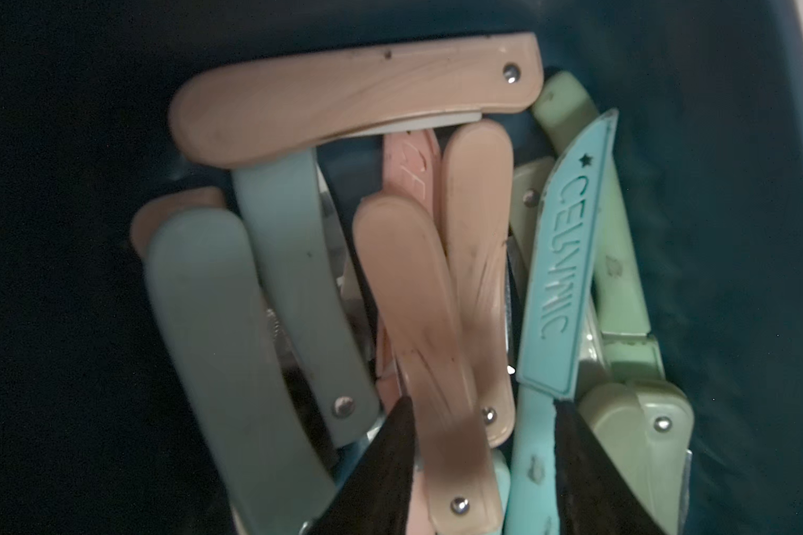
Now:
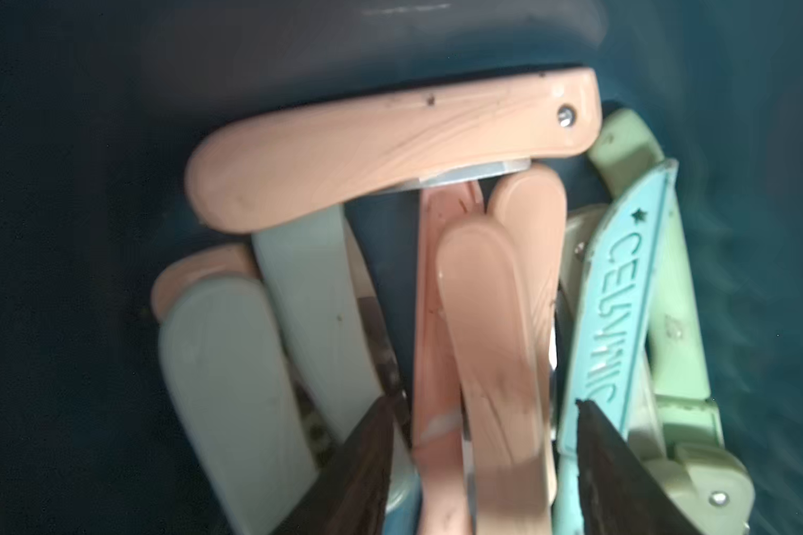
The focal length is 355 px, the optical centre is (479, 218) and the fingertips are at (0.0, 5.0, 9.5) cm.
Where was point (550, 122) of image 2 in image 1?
[497, 78]
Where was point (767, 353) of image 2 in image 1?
[700, 285]
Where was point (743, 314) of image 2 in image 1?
[675, 248]
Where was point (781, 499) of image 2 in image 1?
[716, 419]
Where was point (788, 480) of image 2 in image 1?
[719, 401]
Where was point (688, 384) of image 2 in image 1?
[630, 320]
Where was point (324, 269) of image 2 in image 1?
[296, 206]
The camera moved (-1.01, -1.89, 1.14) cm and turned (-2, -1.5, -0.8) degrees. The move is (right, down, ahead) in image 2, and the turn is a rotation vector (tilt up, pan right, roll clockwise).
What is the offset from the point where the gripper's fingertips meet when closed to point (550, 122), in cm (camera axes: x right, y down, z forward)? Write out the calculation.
Same point in image 1: (497, 78)
Lens distortion: small
With the camera's turn undone = (497, 78) rotated by (2, 1.5, 0.8) degrees = (509, 64)
Shift in y = 64 - 122 = -58 px
Pixels from centre = 64 - 218 = -154 px
Depth = (focal length * move down - pixels from centre * move ahead) / shift = (355 * (-1.89) - (-154) * 1.14) / (-58) = (-670.95 - (-175.56)) / (-58) = -495.39 / (-58) = 8.5 cm
Right of the camera = (x - centre x) * depth / focal length = (550 - 479) * 8.5 / 355 = 1.7 cm
Down from the camera = (y - centre y) * depth / focal length = (122 - 218) * 8.5 / 355 = -2.3 cm
From the fingertips = (right, down, depth) - fingertips = (1.7, -2.3, 8.5) - (0.0, 5.0, 9.5) = (1.7, -7.3, -1.0) cm
If I closed now, would that point be between the fingertips? no
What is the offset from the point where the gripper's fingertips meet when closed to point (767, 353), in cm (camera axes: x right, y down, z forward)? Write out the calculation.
Same point in image 1: (700, 285)
Lens distortion: small
With the camera's turn undone = (700, 285) rotated by (2, 1.5, 0.8) degrees = (711, 276)
Shift in y = 276 - 353 = -77 px
Pixels from centre = 276 - 218 = 58 px
Depth = (focal length * move down - pixels from centre * move ahead) / shift = (355 * (-1.89) - 58 * 1.14) / (-77) = (-670.95 - 66.12) / (-77) = -737.07 / (-77) = 9.6 cm
Right of the camera: about 7.8 cm
Down from the camera: about 3.4 cm
From the fingertips = (right, down, depth) - fingertips = (7.8, 3.4, 9.6) - (0.0, 5.0, 9.5) = (7.8, -1.6, 0.1) cm
If I closed now, would that point be between the fingertips? no
